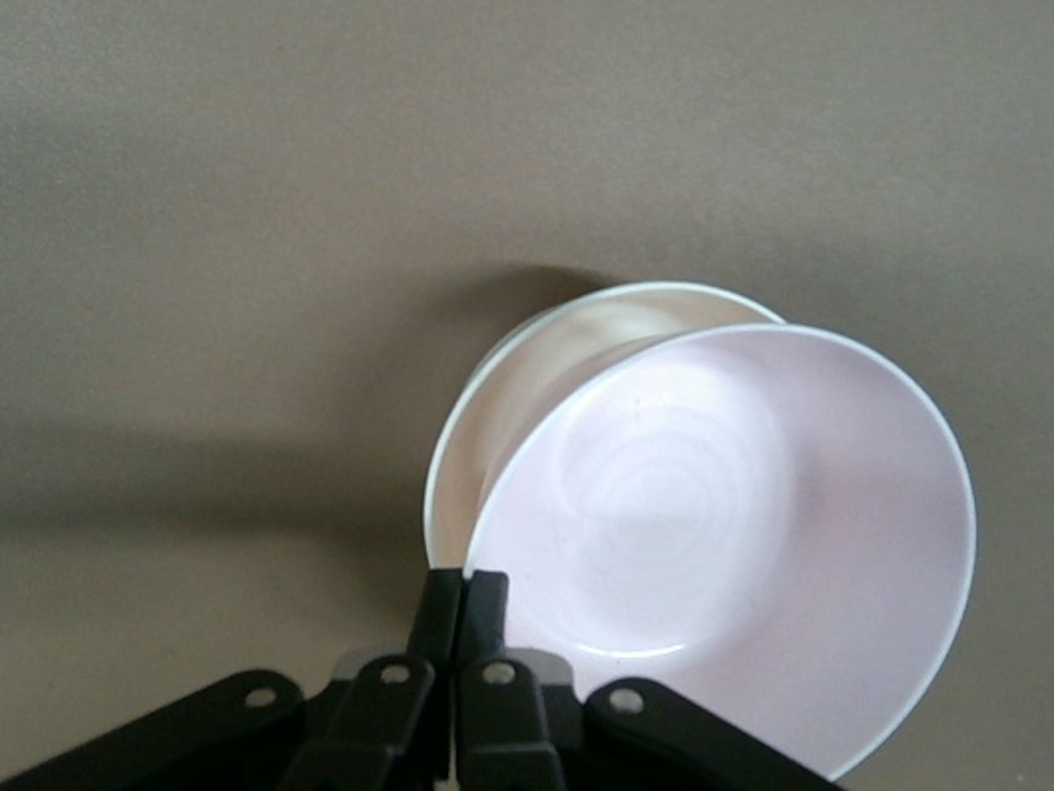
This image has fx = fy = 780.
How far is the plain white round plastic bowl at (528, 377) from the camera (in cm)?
22.2
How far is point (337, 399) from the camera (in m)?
0.215
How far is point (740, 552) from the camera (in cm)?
21.0
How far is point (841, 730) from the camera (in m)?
0.177
